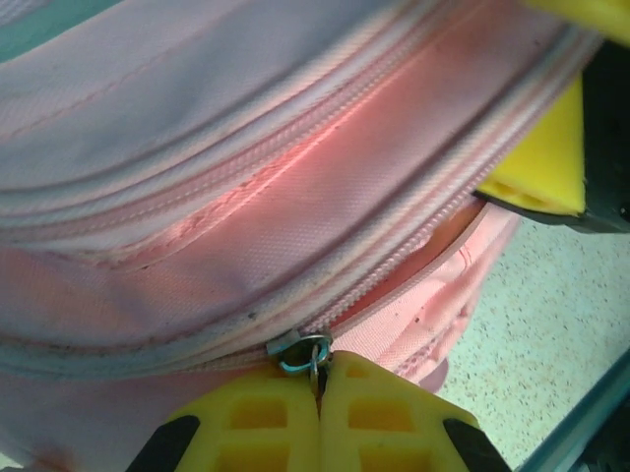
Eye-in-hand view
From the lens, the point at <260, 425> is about 2.7 in away.
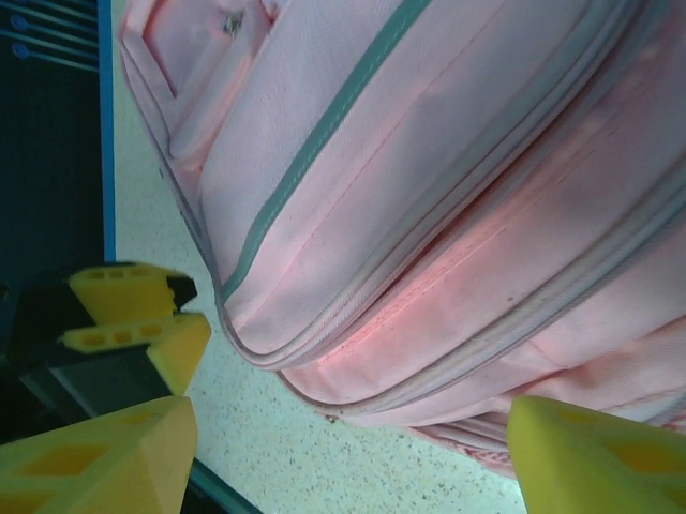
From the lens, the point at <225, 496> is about 17.3 in away.
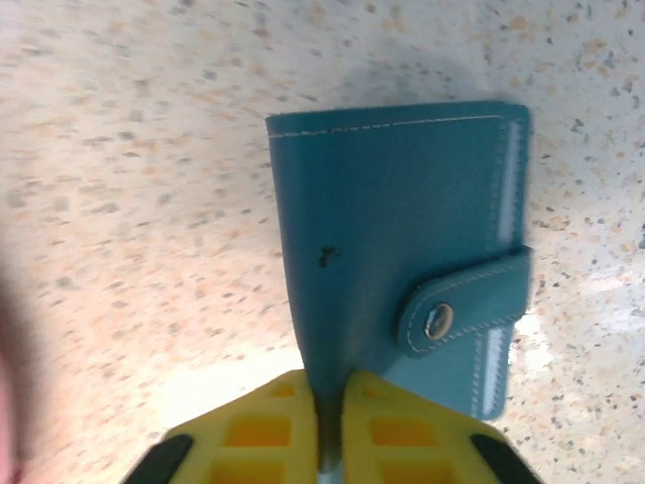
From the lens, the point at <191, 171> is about 4.9 in away.
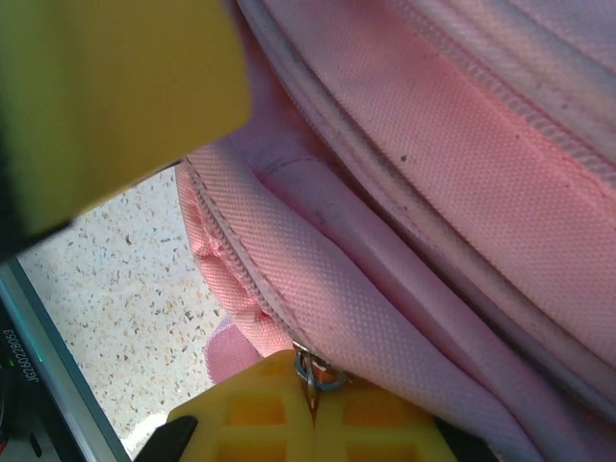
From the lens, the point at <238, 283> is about 4.2 in away.
